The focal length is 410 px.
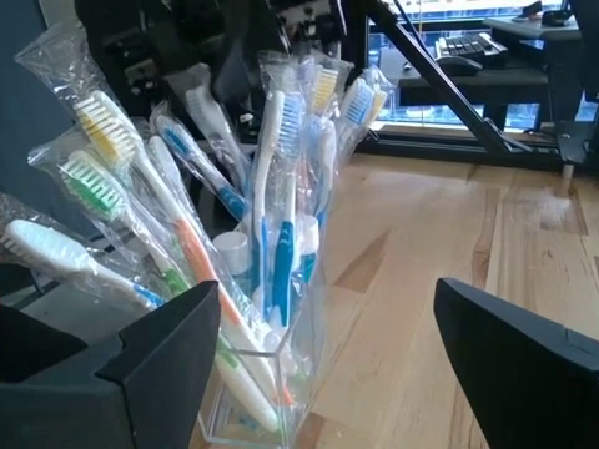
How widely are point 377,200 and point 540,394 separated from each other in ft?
1.535

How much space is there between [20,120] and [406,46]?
1.721 meters

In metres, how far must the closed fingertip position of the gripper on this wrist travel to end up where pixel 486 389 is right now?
0.042

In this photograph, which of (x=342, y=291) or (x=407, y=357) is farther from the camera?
(x=342, y=291)

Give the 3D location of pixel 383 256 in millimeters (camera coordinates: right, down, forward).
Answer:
(85, 32, 410)

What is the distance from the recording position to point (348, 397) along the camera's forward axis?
0.858 ft

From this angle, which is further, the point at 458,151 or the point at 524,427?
the point at 458,151

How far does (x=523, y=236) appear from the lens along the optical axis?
424 mm

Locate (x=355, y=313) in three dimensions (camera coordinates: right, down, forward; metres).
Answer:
(0.046, 0.074, 0.335)

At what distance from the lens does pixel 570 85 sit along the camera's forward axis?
834 millimetres

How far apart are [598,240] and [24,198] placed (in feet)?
6.515

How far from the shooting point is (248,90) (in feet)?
0.913

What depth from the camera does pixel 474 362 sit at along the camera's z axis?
0.088 m

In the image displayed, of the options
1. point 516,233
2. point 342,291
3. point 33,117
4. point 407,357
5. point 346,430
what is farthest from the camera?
point 33,117

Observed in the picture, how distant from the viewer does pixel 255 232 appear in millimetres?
215

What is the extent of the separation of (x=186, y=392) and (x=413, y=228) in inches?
15.94

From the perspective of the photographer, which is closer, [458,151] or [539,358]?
[539,358]

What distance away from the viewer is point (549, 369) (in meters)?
0.066

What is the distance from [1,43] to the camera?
1574mm

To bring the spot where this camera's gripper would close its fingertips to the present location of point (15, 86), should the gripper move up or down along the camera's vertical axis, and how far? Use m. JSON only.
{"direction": "up", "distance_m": 0.587}

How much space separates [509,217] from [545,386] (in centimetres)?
44.2

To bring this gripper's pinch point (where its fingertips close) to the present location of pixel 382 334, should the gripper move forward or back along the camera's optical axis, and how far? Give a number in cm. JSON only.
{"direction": "forward", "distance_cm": 20.2}

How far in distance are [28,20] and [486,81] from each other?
181.3 centimetres

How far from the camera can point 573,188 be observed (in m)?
0.517

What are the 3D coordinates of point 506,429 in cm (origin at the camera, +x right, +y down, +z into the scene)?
(4.0, 4.0, 7.8)

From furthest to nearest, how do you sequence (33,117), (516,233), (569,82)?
(33,117), (569,82), (516,233)

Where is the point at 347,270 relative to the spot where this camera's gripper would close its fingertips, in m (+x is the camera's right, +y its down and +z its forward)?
(0.037, 0.025, 0.282)
